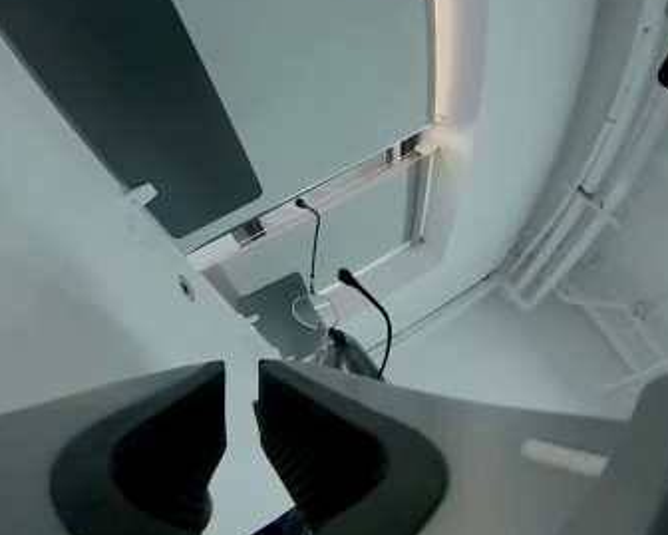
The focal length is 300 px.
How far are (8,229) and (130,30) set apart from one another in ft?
1.11

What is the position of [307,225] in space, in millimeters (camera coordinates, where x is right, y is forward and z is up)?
(-107, 1237, 171)

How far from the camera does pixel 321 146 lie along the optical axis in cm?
88.8

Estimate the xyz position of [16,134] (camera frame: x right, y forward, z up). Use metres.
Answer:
(-0.371, 0.205, 0.152)

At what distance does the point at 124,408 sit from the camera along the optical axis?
6.4cm

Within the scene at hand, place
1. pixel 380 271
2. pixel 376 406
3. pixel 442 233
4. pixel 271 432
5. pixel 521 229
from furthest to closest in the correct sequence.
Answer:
pixel 521 229 → pixel 380 271 → pixel 442 233 → pixel 271 432 → pixel 376 406

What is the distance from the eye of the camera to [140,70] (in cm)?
33.5

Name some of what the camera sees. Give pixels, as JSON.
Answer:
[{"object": "glasses", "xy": [327, 305]}]

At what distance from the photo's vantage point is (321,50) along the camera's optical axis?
25.46 inches

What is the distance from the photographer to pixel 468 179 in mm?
1251

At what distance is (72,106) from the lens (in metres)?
0.31

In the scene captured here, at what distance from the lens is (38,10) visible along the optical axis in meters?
0.18

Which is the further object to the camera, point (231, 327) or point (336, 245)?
point (336, 245)

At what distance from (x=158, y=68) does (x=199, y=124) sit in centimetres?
12.6

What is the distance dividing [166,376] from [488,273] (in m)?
3.33

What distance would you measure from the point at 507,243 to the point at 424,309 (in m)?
0.91

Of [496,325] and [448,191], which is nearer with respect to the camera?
[448,191]

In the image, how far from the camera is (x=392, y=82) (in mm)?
846
